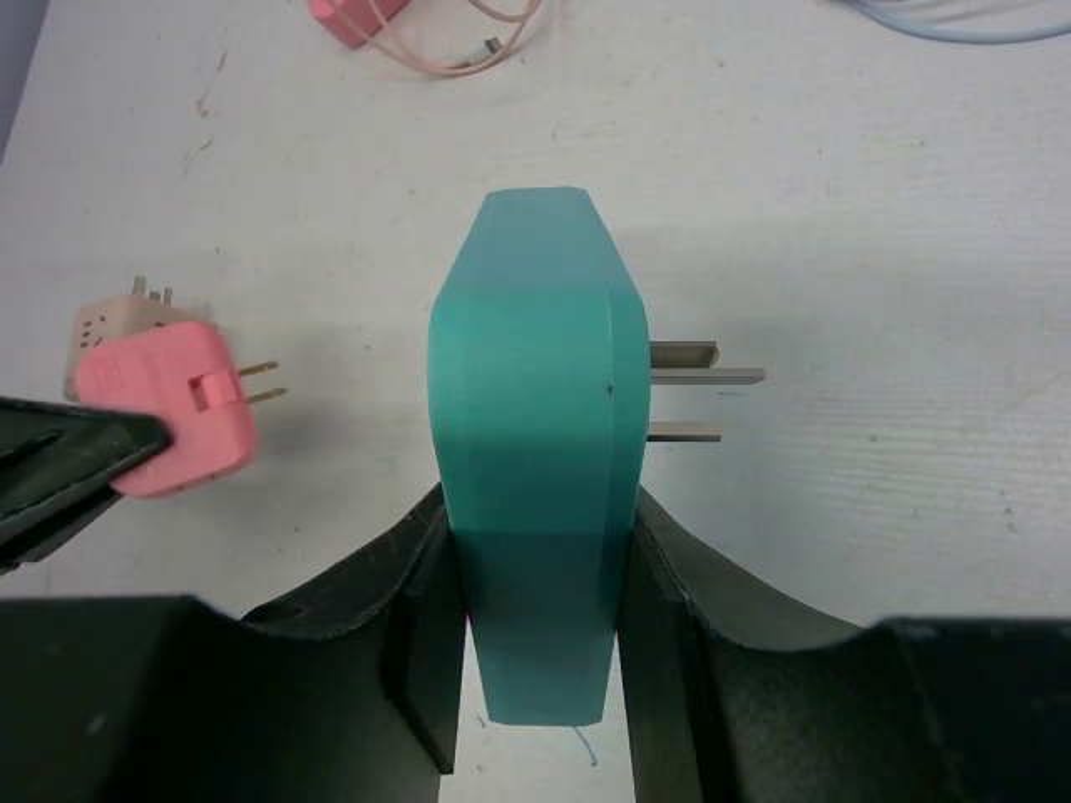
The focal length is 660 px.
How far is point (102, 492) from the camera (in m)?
0.264
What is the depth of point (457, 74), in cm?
35.3
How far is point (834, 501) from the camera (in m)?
0.227
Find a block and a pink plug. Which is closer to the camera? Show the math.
Block: at (536, 485), depth: about 9.7 cm
Pink plug: at (168, 410), depth: about 26.1 cm
Comparison: 9.7 < 26.1
Answer: block
